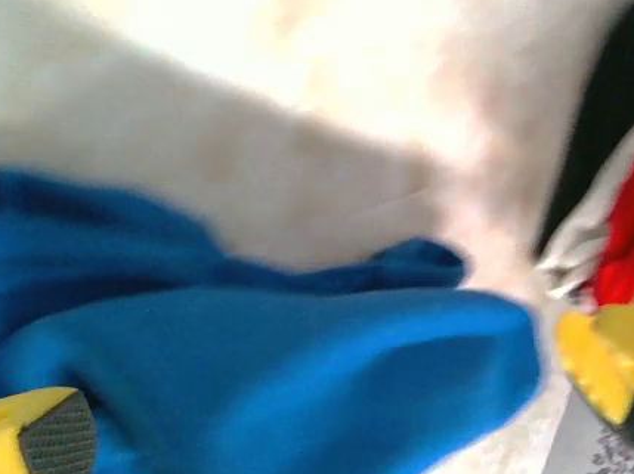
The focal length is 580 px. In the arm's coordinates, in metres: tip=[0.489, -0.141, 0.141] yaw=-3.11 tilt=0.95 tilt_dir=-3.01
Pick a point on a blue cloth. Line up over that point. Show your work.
Blue cloth: at (253, 397)
Spot straight below the gripper: (54, 252)
Error right in the picture ≈ 0.010 m
Error up in the picture ≈ -0.022 m
Picture right, in the arm's axes = (cos(yaw), sin(yaw)) = (cos(-3.11), sin(-3.11)) = (-1.000, -0.032)
Picture up, in the arm's axes = (-sin(yaw), cos(yaw)) = (0.032, -1.000)
Move = error right × picture right + error up × picture up = 0.010 × (-1.000, -0.032) + (-0.022) × (0.032, -1.000) = (-0.011, 0.022) m
New position = tip + move = (0.489, -0.141) + (-0.011, 0.022) = (0.478, -0.119) m
Distance to move = √((-0.011)² + 0.022²) = 0.025 m
Already lined up (within 0.02 m)? 0.025 ≥ 0.02, so no
